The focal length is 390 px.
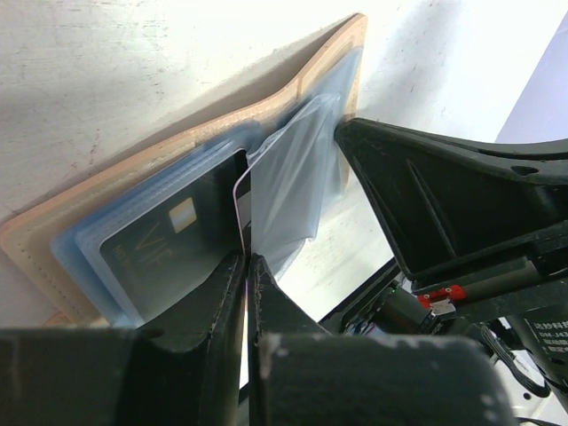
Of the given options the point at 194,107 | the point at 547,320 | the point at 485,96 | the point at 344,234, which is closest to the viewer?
the point at 194,107

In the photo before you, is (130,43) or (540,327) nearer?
(130,43)

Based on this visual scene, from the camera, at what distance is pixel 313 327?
0.078 m

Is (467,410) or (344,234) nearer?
(467,410)

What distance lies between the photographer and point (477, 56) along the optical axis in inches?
12.51

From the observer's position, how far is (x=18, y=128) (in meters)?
0.083

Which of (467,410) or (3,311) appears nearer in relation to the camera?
(467,410)

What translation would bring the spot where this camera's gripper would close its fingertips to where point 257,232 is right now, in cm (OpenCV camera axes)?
(0.3, -1.0, 2.4)

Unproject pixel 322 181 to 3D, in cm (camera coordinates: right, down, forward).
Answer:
(2.1, -1.7, 21.2)

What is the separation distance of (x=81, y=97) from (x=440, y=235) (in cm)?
15.7

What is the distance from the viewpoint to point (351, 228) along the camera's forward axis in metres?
0.301

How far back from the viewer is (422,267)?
0.188m

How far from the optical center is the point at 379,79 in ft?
0.684

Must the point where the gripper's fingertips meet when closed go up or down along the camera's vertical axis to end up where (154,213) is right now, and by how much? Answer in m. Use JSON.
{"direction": "up", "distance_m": 0.019}

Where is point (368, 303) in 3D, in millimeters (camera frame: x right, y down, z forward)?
(99, 107, 457)

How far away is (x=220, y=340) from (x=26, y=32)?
7.5 cm

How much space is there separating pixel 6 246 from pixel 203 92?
7.0cm

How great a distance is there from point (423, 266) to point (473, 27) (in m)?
0.190

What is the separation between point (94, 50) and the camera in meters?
0.088

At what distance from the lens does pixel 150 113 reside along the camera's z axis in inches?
4.28

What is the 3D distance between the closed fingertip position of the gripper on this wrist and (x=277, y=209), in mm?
40

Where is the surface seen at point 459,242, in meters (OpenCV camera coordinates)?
(0.079, 0.014, 0.179)

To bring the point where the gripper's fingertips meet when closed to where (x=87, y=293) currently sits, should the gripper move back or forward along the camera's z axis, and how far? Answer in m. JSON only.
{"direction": "back", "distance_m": 0.033}

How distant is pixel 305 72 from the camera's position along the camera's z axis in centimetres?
14.7

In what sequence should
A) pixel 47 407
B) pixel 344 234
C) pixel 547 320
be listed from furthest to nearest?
1. pixel 344 234
2. pixel 547 320
3. pixel 47 407

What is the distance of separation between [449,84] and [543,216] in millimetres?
176

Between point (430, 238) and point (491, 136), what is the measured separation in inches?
17.60
